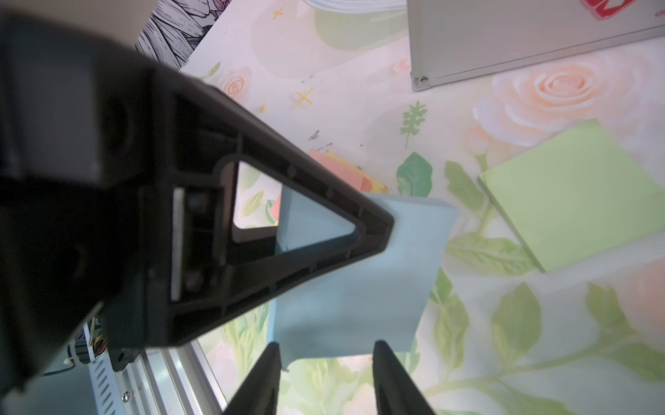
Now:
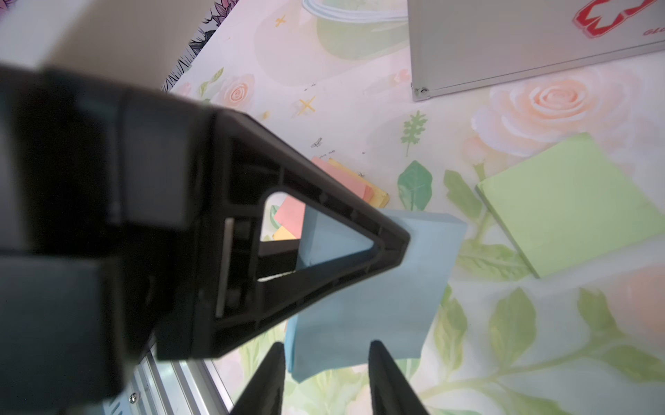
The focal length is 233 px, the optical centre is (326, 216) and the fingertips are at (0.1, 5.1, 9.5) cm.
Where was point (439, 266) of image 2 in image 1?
[428, 254]
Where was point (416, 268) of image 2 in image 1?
[403, 255]
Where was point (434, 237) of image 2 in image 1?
[422, 222]
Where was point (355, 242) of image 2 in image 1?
[336, 226]
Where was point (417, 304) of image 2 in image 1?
[407, 296]
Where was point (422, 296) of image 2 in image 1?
[411, 287]
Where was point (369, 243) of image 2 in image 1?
[351, 227]
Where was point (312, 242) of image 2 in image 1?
[288, 225]
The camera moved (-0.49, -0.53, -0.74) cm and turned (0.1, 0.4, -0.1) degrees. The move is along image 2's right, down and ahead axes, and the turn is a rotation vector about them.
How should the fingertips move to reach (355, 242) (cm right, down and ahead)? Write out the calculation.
Same point in image 1: (336, 226)
Lens distortion: small, but non-square pixels can throw off triangulation
Depth by eye ≈ 10.1 cm
Right of the camera = (x - centre x) * depth / focal length = (355 - 326) * 10.1 / 233 = 1.3 cm
Down from the camera = (y - centre y) * depth / focal length = (242 - 216) * 10.1 / 233 = 1.1 cm
From the fingertips = (right, down, depth) - fingertips = (1.3, 1.1, 10.1) - (0.1, 5.1, 9.5) = (1.2, -4.0, 0.6) cm
Would closing now pinch that exact spot? no
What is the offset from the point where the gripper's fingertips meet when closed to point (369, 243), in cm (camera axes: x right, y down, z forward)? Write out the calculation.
Same point in image 1: (351, 227)
Lens distortion: small, but non-square pixels can throw off triangulation
Depth by eye ≈ 10.2 cm
Right of the camera = (x - centre x) * depth / focal length = (369 - 326) * 10.2 / 233 = 1.9 cm
Down from the camera = (y - centre y) * depth / focal length = (243 - 216) * 10.2 / 233 = 1.2 cm
From the fingertips = (right, down, depth) - fingertips = (1.9, 1.2, 10.2) - (0.1, 5.1, 9.5) = (1.8, -3.9, 0.7) cm
Would closing now pinch that exact spot? no
